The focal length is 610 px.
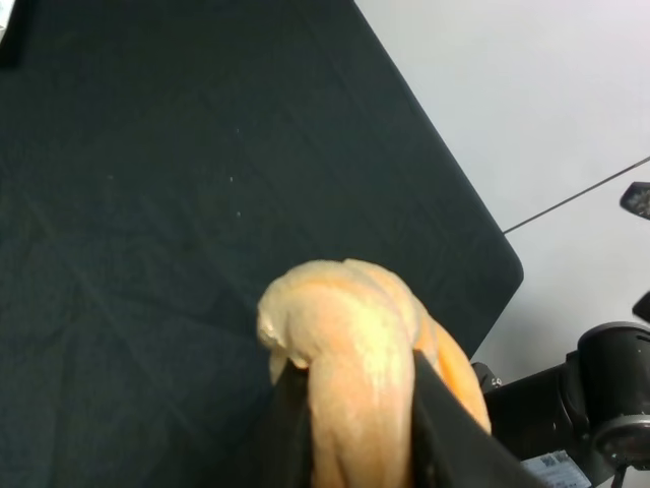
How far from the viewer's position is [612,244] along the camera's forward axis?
77.6cm

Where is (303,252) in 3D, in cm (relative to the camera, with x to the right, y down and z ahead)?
(-2.3, 0.4, 51.0)

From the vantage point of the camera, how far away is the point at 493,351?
0.94 m

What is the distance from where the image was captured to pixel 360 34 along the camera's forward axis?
733 mm

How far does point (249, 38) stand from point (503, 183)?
386 mm

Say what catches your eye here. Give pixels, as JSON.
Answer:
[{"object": "loaf", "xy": [349, 334]}]

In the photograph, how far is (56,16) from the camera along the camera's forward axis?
0.43 metres

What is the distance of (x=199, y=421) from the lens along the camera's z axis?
0.38 metres

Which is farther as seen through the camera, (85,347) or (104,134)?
(104,134)

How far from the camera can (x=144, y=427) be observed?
0.36m

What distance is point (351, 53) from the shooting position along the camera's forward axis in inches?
27.54

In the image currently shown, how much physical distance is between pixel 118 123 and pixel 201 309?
141 millimetres

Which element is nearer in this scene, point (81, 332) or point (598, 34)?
point (81, 332)

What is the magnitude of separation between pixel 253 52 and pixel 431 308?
29.7cm

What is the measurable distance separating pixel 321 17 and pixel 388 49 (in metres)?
0.12

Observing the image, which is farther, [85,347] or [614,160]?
[614,160]

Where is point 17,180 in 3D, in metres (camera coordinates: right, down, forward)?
(-0.182, -0.039, 0.362)

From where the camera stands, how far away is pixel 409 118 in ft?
2.42
